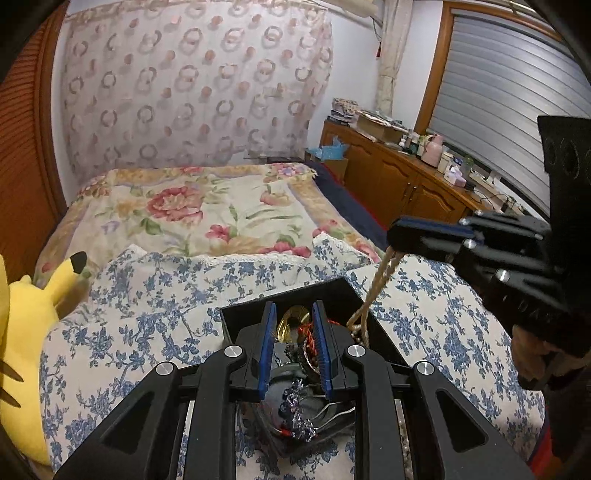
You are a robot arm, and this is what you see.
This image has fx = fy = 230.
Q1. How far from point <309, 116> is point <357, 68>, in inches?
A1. About 29.1 inches

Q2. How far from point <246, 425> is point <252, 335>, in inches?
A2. About 5.1 inches

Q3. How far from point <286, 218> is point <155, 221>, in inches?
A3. About 20.4 inches

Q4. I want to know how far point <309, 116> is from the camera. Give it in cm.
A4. About 181.8 centimetres

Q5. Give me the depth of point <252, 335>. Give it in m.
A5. About 0.093 metres

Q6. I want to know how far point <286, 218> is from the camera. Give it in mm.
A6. About 906 millimetres

